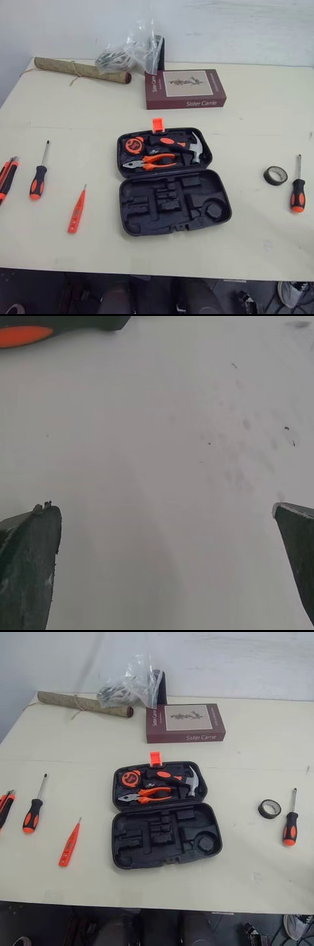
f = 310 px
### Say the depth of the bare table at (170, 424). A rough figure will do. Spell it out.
sixteen centimetres

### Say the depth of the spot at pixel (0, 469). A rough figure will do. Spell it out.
eleven centimetres

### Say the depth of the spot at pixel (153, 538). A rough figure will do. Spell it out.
thirteen centimetres

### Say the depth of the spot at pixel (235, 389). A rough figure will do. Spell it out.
twenty centimetres

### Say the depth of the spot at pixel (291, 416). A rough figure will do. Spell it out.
twenty-two centimetres

